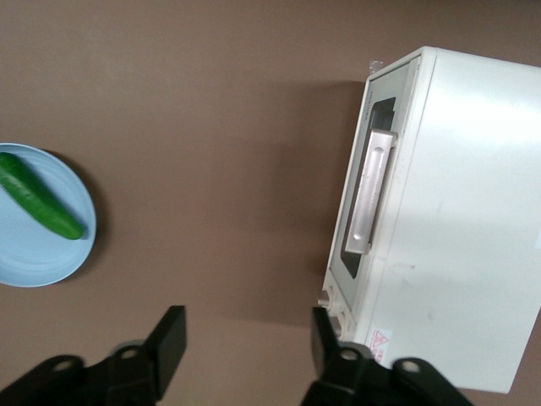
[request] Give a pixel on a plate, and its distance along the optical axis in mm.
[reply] x=34, y=255, 527 millimetres
